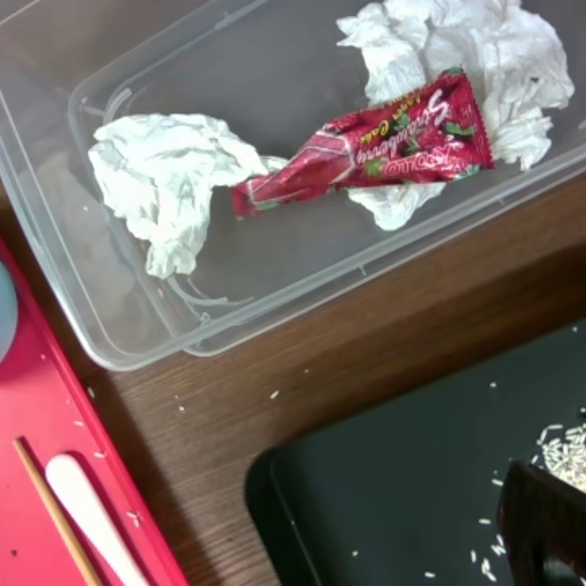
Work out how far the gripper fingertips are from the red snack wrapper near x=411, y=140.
225 mm

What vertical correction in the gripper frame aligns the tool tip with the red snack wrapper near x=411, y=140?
up: 29 mm

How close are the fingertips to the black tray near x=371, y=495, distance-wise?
231 mm

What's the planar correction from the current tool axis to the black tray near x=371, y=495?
right: 70 mm / down: 158 mm

